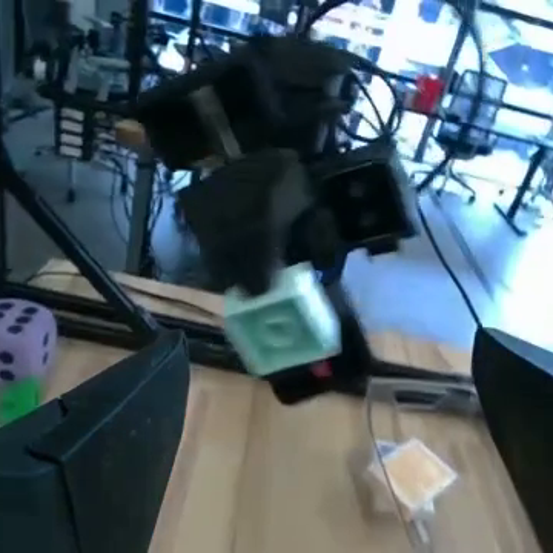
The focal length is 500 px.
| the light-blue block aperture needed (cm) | 4 |
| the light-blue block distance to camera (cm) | 17 |
